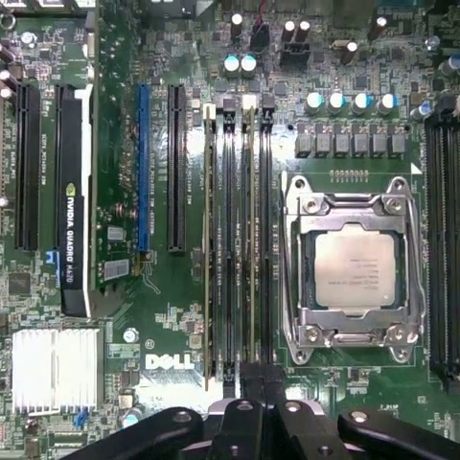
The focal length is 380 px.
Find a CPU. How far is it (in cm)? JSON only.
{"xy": [354, 271], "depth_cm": 20.3}
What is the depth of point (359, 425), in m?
0.103
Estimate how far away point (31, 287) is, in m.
0.207
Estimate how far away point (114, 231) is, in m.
0.159
